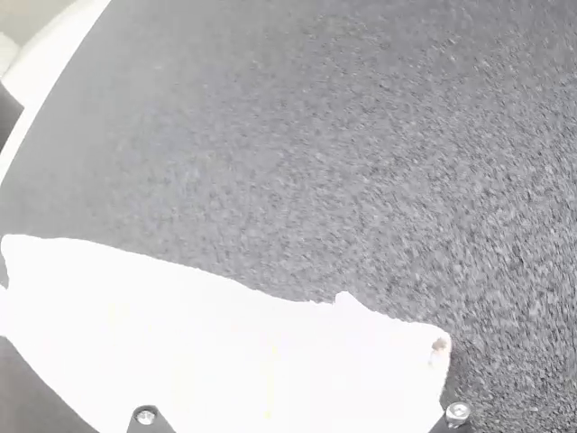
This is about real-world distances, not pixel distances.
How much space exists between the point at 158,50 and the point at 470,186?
39.7 cm

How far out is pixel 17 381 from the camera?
1.212ft

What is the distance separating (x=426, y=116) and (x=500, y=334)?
11.8 centimetres

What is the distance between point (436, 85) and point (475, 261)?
0.337 feet

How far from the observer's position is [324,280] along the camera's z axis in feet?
0.760

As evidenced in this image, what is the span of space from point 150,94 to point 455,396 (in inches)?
15.17

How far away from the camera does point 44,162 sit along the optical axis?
1.821 feet

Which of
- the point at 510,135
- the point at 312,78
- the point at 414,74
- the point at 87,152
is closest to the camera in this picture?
the point at 510,135

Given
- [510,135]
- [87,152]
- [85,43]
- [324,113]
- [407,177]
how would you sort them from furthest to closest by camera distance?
[85,43]
[87,152]
[324,113]
[407,177]
[510,135]

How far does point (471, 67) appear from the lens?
0.772 ft

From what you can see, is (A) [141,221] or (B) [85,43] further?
(B) [85,43]

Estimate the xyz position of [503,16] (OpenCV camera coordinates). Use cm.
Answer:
(11.9, -11.9, 23.7)

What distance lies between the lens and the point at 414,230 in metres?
0.215

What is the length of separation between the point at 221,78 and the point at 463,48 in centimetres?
19.9

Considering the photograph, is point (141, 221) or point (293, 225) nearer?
point (293, 225)

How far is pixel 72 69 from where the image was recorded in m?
0.695

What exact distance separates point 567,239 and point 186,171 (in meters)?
0.253

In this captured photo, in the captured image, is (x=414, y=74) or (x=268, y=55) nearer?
(x=414, y=74)

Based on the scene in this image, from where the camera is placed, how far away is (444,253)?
0.201 m

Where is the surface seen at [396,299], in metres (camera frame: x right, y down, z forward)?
(0.043, 0.031, 0.205)

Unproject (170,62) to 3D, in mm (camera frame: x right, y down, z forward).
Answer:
(-121, -159, 450)

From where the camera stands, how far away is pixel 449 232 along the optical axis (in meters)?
0.204

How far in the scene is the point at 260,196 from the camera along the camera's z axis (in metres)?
0.283
